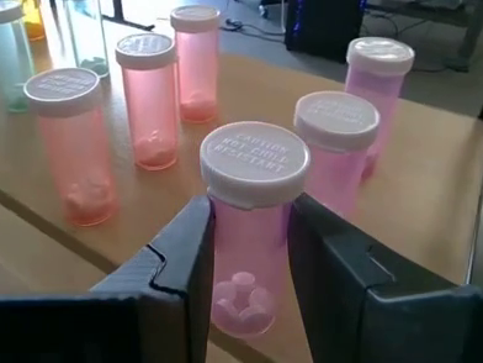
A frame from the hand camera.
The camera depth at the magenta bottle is 3.8 in.
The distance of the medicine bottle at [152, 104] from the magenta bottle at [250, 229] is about 3.9 in.
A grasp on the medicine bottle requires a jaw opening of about 0.9 in.
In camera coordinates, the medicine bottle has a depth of 7.1 in.
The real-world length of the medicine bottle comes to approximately 2.6 in.
